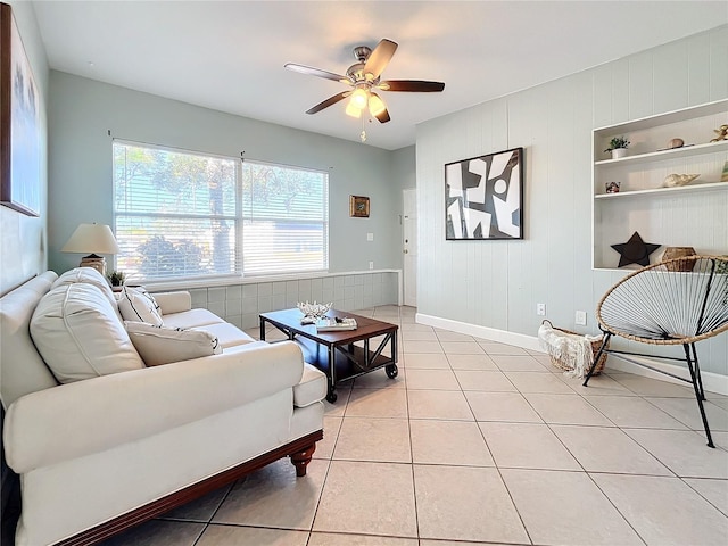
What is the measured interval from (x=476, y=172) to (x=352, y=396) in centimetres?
264

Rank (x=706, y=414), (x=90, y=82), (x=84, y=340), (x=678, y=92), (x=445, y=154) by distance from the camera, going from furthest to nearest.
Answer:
(x=445, y=154)
(x=90, y=82)
(x=678, y=92)
(x=706, y=414)
(x=84, y=340)

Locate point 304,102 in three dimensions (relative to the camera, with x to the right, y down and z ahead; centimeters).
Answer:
(-62, -178, 371)

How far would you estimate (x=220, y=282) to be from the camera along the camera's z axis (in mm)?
3975

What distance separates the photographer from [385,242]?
18.8ft

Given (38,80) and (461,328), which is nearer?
(38,80)

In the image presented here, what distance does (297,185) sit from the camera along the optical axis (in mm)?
4680

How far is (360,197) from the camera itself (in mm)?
5348

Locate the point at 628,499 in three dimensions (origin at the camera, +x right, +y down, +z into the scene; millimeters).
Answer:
(1071, 919, 1434)

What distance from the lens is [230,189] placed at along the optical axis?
4.09 meters

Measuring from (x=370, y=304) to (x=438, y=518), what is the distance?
422 centimetres

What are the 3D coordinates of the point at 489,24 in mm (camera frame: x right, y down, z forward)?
(832, -1645, 2344)

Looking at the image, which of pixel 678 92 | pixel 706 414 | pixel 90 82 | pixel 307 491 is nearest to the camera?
pixel 307 491

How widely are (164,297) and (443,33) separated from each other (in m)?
3.01

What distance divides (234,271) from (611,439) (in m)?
3.75

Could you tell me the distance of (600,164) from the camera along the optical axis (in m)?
2.86

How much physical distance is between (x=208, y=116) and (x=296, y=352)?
3.43m

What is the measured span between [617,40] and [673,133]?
810mm

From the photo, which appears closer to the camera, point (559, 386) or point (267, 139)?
point (559, 386)

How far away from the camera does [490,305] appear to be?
3.75 meters

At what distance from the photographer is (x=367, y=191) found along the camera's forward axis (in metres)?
5.45

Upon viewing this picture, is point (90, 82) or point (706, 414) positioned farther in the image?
point (90, 82)

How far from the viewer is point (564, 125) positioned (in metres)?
3.12
